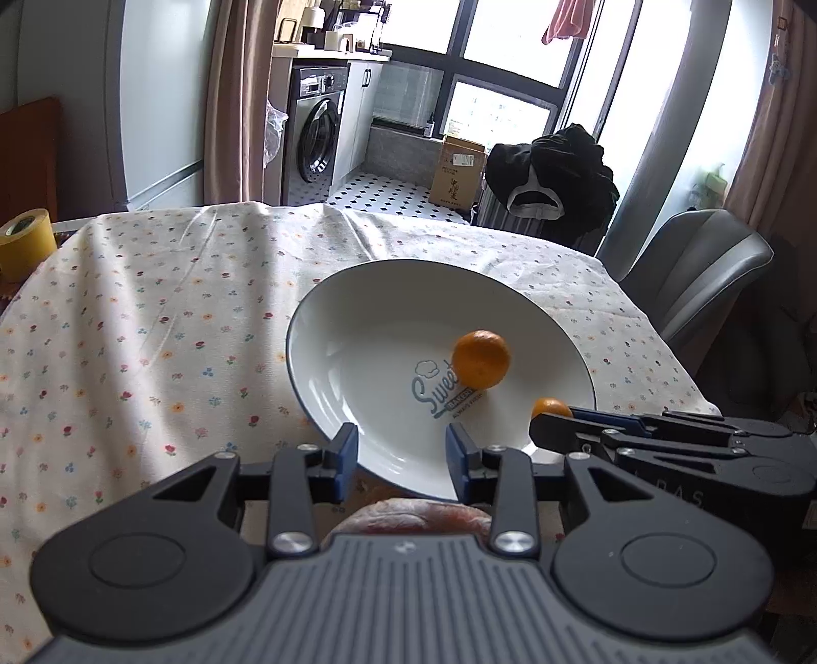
- Tell me the distance from the viewpoint to the larger round orange mandarin. Answer in cm. Tell me briefly.
- Somewhere near 24.6 cm.
- Tell me the distance from the viewpoint to the white ceramic bowl. Answer in cm. Tell me briefly.
- Somewhere near 24.5 cm.
- Please estimate how far the white ceramic bowl at x=327, y=353 lies from the larger round orange mandarin at x=481, y=359. Answer in cm. Answer in a sentence.
- I get 10.1 cm.
- What's the grasp width for the larger round orange mandarin in cm? Tell me briefly.
- 4.0 cm wide.
